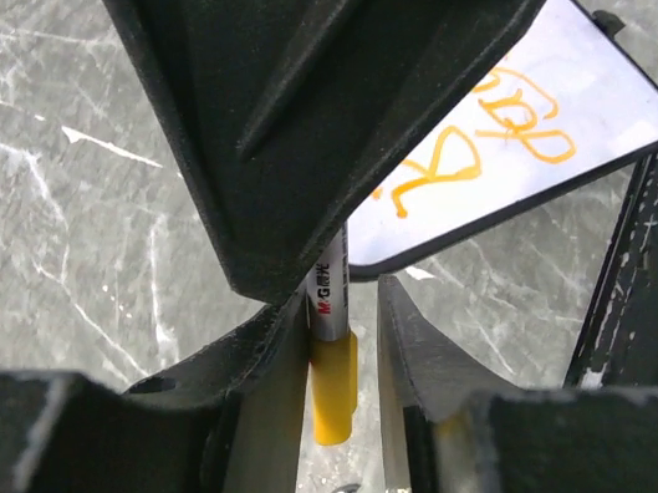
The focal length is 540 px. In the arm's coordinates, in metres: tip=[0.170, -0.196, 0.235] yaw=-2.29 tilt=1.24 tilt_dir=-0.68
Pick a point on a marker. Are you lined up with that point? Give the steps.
Marker: at (326, 300)
Going straight down, the gripper lands at: (344, 285)
Gap right in the image ≈ -0.001 m
Gap up in the image ≈ -0.008 m
Image right, in the arm's axes = (cos(yaw), sin(yaw)) = (cos(-2.29), sin(-2.29)) = (-0.659, -0.752)
Image up, in the arm's axes = (-sin(yaw), cos(yaw)) = (0.752, -0.659)
Move = gap right · image right + gap up · image up = -0.001 · (-0.659, -0.752) + (-0.008) · (0.752, -0.659) = (-0.005, 0.006) m
New position = tip + move = (0.170, -0.196) + (-0.005, 0.006) = (0.165, -0.190) m
Length of the move = √((-0.005)² + 0.006²) = 0.008 m
Lined up (within 0.02 m)? 0.008 < 0.02, so yes
